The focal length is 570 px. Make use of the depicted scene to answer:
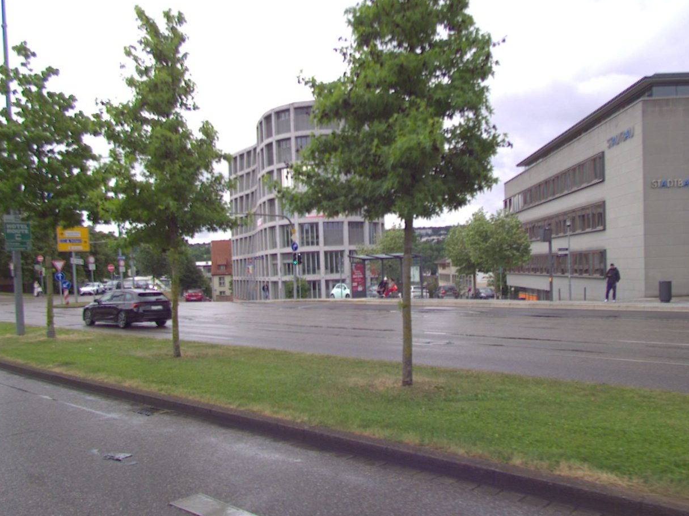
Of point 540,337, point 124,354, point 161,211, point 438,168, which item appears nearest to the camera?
point 438,168

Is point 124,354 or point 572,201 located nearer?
point 124,354

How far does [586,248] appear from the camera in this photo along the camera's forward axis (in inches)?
1627

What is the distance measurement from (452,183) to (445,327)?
13.9 metres

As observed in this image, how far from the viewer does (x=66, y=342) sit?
15465 mm

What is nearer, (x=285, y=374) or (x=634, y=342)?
(x=285, y=374)

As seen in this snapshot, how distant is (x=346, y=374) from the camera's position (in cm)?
906

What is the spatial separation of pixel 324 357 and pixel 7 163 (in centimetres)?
1011

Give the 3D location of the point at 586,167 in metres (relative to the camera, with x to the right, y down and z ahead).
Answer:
(17.32, -6.24, 40.62)

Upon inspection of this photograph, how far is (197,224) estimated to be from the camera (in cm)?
1145

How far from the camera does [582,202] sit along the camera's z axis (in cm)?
4191

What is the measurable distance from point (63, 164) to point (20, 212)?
1714 mm

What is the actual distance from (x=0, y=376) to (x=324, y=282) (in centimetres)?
6197

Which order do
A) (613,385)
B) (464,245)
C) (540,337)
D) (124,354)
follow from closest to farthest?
(613,385) < (124,354) < (540,337) < (464,245)

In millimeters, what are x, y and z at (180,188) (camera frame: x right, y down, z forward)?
(-3125, -1283, 10907)

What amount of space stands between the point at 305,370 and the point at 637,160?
101 feet

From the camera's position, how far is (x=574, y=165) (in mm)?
43368

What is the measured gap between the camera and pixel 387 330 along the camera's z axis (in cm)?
1952

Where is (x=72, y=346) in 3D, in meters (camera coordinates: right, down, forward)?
(-7.01, 2.23, 14.60)

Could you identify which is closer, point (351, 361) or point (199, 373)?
point (199, 373)

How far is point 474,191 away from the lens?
8199 millimetres

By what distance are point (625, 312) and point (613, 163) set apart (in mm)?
16118

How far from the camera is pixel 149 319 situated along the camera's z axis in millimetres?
20150
